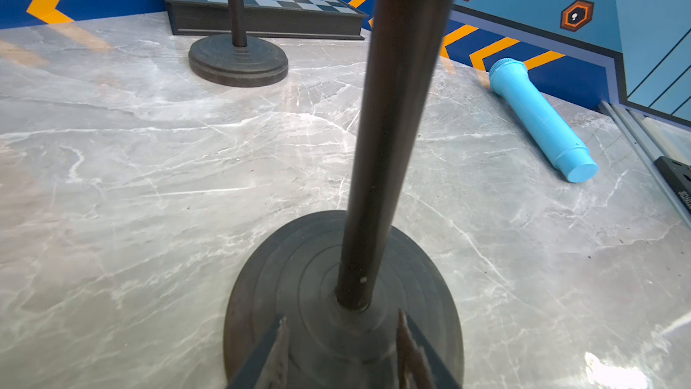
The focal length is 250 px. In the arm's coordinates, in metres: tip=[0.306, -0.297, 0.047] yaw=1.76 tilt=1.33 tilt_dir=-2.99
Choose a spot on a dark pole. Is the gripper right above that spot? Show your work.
Dark pole: pixel (400, 50)
Where the gripper would land: (341, 331)
Error right in the picture ≈ -0.004 m
Error up in the picture ≈ 0.014 m
Picture right, in the arm's axes = (cos(yaw), sin(yaw)) = (cos(1.76), sin(1.76)) = (-0.188, 0.982)
Picture up, in the arm's axes = (-sin(yaw), cos(yaw)) = (-0.982, -0.188)
Move = error right × picture right + error up × picture up = -0.004 × (-0.188, 0.982) + 0.014 × (-0.982, -0.188) = (-0.013, -0.007) m
Target = tip + move = (0.306, -0.297) + (-0.013, -0.007) = (0.293, -0.304) m
Distance to move = √((-0.013)² + (-0.007)²) = 0.015 m
Lined up (within 0.02 m)? 0.015 < 0.02, so yes
